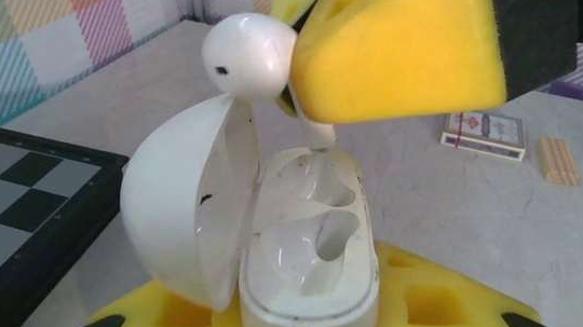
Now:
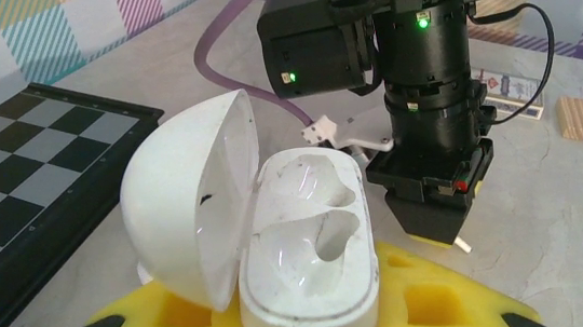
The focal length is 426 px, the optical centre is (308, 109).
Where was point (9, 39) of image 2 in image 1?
out of view
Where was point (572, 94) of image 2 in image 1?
[552, 134]
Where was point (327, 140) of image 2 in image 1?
hidden
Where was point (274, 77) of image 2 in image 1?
moved
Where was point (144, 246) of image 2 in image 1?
on the gripper
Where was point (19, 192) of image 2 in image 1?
out of view
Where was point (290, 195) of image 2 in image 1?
moved
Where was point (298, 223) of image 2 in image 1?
moved
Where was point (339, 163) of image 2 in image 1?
moved
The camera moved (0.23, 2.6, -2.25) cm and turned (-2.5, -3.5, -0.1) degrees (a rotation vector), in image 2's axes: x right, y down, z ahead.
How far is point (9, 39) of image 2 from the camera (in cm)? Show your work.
In image 1: out of view, so can't triangulate
Depth ≈ 52.7 cm
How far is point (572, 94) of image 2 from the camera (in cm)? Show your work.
In image 1: (552, 134)
Lens distortion: small
Corrected for the turn = (552, 134) rotated by (2.5, 3.5, 0.1) degrees = (587, 116)
Shift in y = 116 - 94 = 22 px
Pixels from centre = 116 - 109 = 7 px
Depth = (focal length × move down - pixels from centre × move ahead) / shift = (426 × 2.6 - 7 × (-2.25)) / 22 = (1107.6 - (-15.75)) / 22 = 1123.35 / 22 = 51.1 cm
